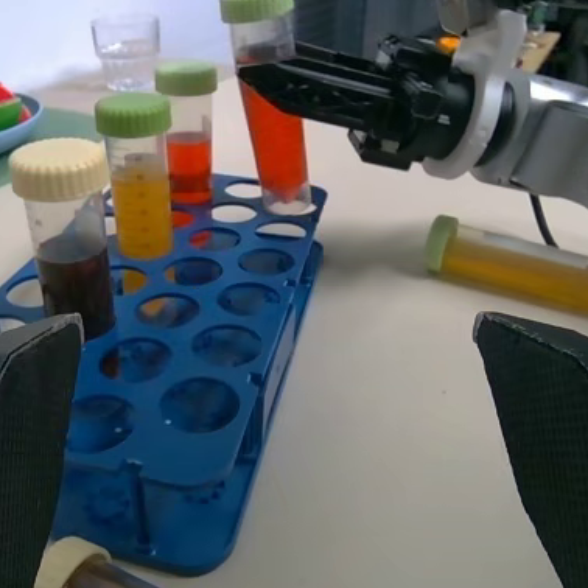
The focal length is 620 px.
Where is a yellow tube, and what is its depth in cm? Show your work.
Pixel: (489, 260)
Endpoints: (527, 297), (542, 244)
Size in pixels = √((542 - 527)² + (297 - 244)²) = 55 px
True size ≈ 3.1 cm
Distance from the camera = focal length · true size / size in pixels = 620 · 3.1 / 55 = 34.9 cm
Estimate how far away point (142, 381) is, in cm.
22.7
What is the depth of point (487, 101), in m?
0.30
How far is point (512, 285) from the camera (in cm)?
35.3
